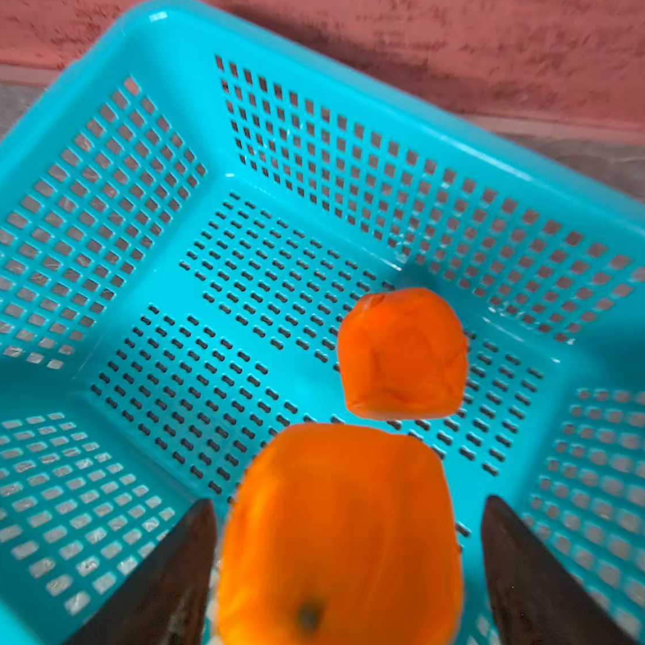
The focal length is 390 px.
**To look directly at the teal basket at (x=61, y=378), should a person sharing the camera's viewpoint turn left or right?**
left

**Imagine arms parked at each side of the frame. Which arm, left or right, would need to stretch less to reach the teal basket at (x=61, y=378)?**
left

